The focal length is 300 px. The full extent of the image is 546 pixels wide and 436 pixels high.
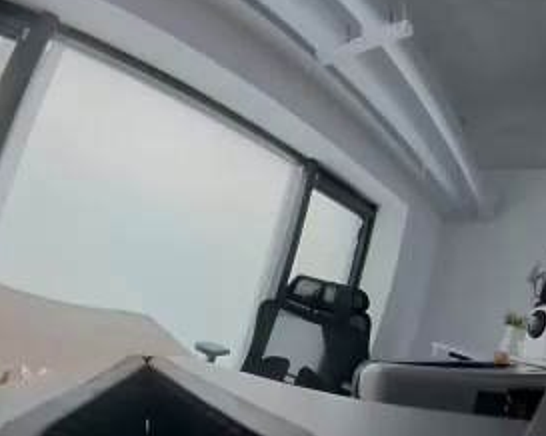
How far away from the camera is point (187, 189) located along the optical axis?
148.1cm

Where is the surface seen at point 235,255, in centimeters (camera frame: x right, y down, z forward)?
(-20.9, 21.2, 174.1)

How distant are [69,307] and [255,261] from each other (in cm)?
121.6

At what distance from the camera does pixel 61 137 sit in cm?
101.1

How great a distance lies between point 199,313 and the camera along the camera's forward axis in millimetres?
1600

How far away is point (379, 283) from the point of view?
8.112 ft

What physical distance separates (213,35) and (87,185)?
0.846 metres

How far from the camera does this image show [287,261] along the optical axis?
75.56 inches

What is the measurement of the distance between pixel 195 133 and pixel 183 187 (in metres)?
0.292

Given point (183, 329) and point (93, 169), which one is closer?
point (93, 169)

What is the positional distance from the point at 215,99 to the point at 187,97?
0.517 ft

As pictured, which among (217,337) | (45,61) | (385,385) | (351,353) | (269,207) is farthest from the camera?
(269,207)

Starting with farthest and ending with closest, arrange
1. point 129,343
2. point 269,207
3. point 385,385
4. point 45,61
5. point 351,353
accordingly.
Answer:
point 269,207 > point 351,353 > point 45,61 > point 129,343 > point 385,385

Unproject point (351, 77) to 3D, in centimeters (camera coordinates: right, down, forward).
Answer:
(40.9, -66.6, 147.7)

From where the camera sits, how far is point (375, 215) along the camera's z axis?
8.736ft

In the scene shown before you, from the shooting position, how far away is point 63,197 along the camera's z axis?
103.9 centimetres

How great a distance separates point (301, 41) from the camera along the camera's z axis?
1333 mm

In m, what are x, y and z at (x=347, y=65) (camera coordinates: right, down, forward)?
(0.376, -0.689, 1.392)

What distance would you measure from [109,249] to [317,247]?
1.446 meters

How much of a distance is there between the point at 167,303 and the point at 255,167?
36.28 inches

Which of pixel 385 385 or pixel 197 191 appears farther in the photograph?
pixel 197 191

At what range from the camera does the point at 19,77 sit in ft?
2.585

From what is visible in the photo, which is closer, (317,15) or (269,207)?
(317,15)
